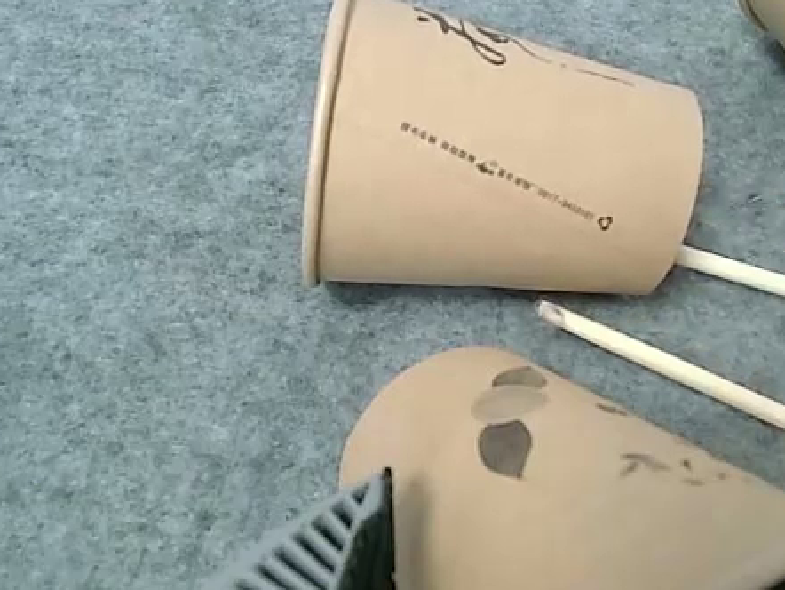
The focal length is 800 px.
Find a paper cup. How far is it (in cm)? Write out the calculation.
Location: (482, 157)
Edge pixels: (313, 128), (698, 171)
Apparent span = √((698 - 313)² + (171 - 128)²) = 387 px
Physical span ≈ 8.6 cm
Depth = focal length × physical span / apparent span = 800 × 8.6 / 387 = 17.8 cm
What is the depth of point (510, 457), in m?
0.126
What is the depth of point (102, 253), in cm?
22.7
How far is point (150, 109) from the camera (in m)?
0.258
